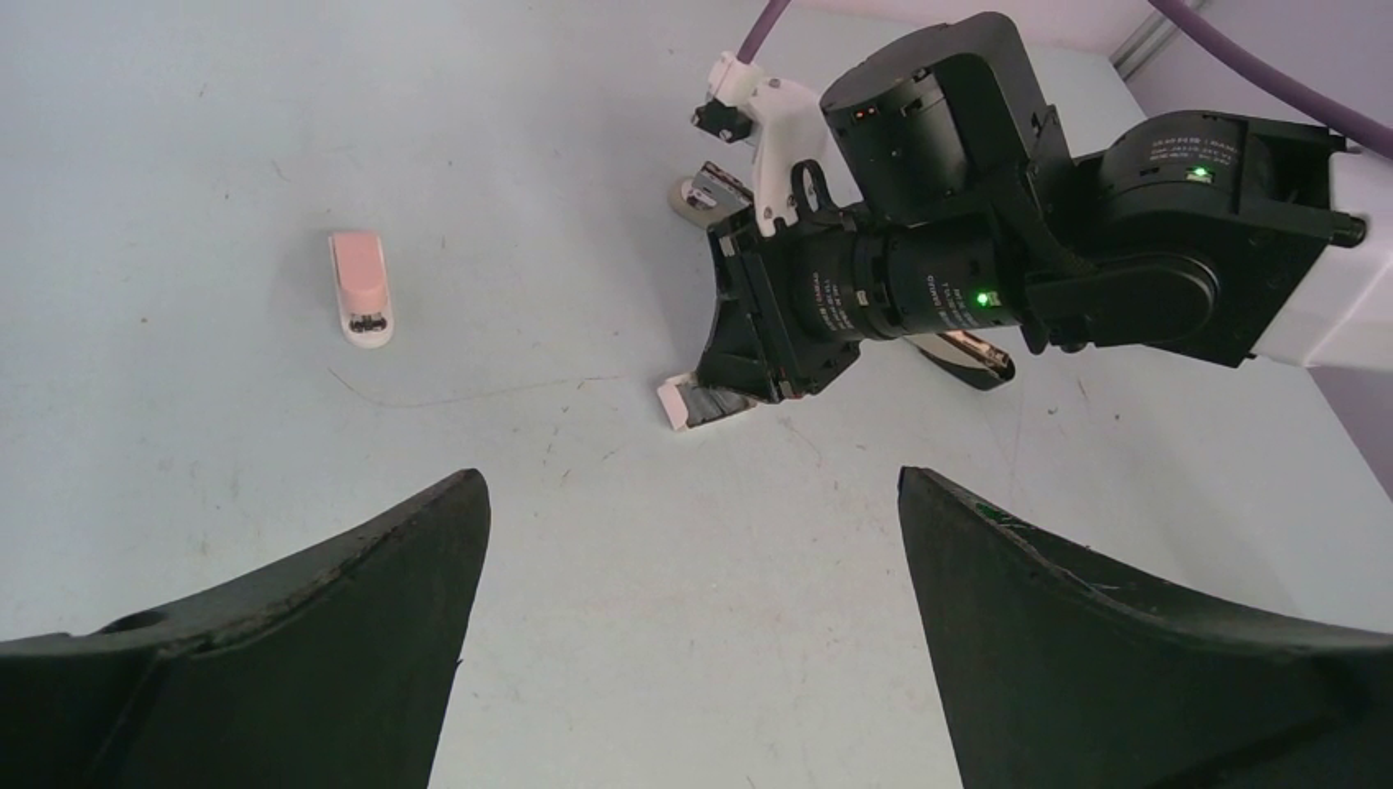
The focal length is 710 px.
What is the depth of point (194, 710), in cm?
6.2
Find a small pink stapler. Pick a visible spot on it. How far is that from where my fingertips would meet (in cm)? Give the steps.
Where the fingertips would meet: pixel (692, 481), depth ~ 14.9 cm
Small pink stapler: pixel (360, 267), depth ~ 37.7 cm
Ahead = object depth - fingertip depth = 37.7 - 14.9 = 22.8 cm
Right of the fingertips ~ -18.1 cm
Down from the fingertips ~ -8.8 cm
Straight-line distance = sqrt(ahead**2 + right**2 + down**2) = sqrt(22.8**2 + (-18.1)**2 + (-8.8)**2) = 30.4 cm
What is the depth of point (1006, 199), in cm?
25.3
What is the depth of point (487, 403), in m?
0.408
